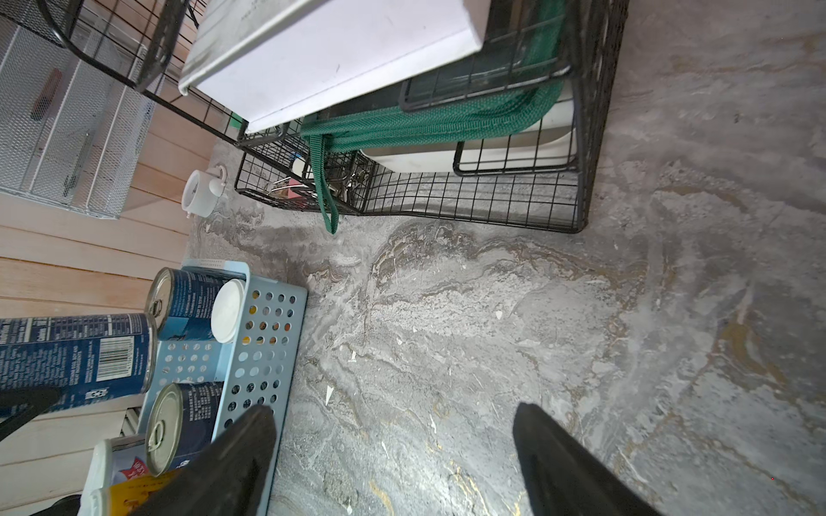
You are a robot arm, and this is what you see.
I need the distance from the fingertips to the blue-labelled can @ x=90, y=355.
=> approx 14in
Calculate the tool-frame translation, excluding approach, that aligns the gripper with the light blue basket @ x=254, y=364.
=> You'd move 6in to the left and 6in down.
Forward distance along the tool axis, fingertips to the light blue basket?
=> Around 6in forward.
